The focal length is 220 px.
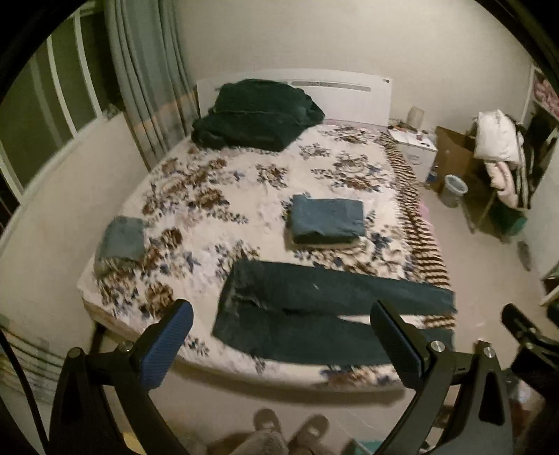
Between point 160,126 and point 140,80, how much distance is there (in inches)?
17.53

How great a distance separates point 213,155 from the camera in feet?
4.07

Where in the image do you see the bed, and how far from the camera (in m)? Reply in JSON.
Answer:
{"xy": [244, 182], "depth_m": 1.050}

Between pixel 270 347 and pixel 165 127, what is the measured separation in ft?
5.62

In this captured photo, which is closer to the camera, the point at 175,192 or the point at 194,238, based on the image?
the point at 194,238

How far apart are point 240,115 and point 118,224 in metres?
1.01

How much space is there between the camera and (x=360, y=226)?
2.368 ft

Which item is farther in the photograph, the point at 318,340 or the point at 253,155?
the point at 253,155

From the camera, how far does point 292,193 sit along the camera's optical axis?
3.222 feet

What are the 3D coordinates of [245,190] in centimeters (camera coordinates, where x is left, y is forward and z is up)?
(17.0, 100.6, 21.6)

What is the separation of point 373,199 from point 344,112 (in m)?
1.08

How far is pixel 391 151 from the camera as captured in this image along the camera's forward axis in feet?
4.04

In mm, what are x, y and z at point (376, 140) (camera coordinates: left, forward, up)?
(-693, 1342, 692)

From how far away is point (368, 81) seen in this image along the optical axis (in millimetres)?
1332

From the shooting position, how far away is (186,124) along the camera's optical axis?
163.4 centimetres

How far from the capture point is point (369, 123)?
1.58 metres

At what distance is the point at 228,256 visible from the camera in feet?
2.54

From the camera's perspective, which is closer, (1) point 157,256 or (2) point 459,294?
(1) point 157,256
